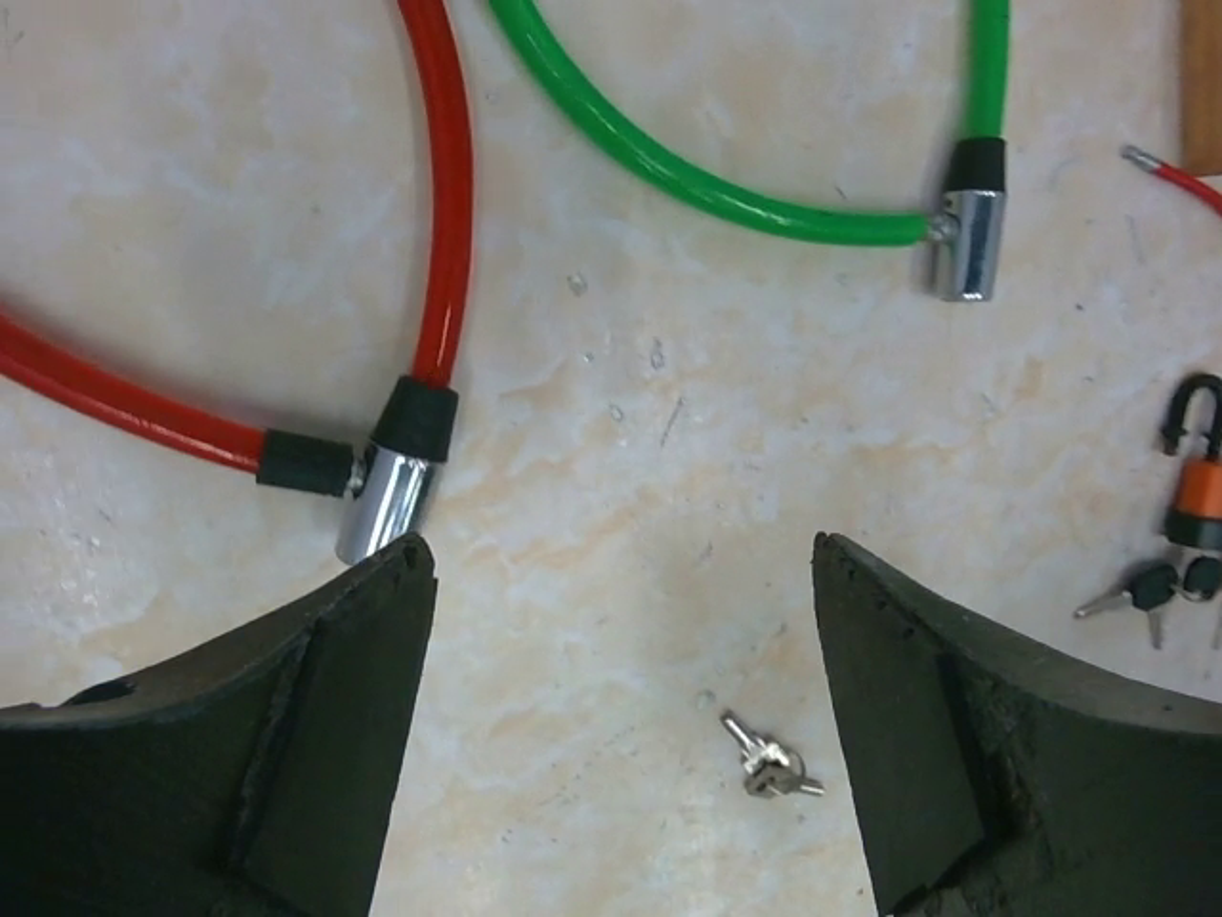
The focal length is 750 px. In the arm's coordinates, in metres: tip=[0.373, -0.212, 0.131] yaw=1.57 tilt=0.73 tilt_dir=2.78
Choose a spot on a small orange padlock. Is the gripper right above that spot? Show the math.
Small orange padlock: pixel (1194, 516)
Going straight down, the gripper lands at: (528, 450)
Gap right in the picture ≈ 0.324 m
Gap up in the picture ≈ -0.051 m
Picture right, in the arm's axes = (cos(yaw), sin(yaw)) = (cos(1.57), sin(1.57)) = (0.001, 1.000)
Picture up, in the arm's axes = (-sin(yaw), cos(yaw)) = (-1.000, 0.001)
Move = gap right × picture right + gap up × picture up = 0.324 × (0.001, 1.000) + (-0.051) × (-1.000, 0.001) = (0.051, 0.324) m
New position = tip + move = (0.373, -0.212) + (0.051, 0.324) = (0.424, 0.112) m
Distance to move = √(0.051² + 0.324²) = 0.328 m
Lined up (within 0.02 m)? 0.328 ≥ 0.02, so no
